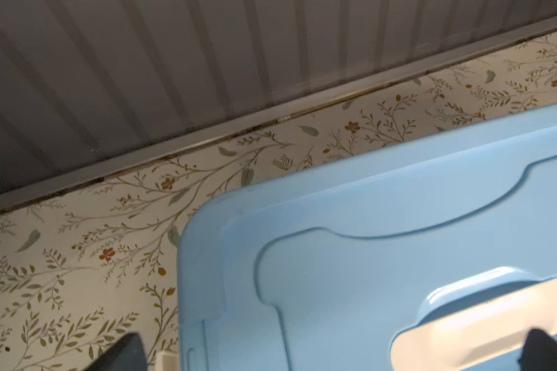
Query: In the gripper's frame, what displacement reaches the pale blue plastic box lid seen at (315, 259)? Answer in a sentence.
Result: Go 0.3 inches left, 3.0 inches down and 4.5 inches forward.
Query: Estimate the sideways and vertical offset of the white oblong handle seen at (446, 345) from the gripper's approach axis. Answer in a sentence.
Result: The sideways and vertical offset from the gripper's axis to the white oblong handle seen at (446, 345) is 2.5 inches right and 3.8 inches down.
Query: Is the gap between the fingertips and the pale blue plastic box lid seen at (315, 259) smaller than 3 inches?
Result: no
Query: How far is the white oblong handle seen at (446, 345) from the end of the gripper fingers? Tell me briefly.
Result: 5.3 inches away.
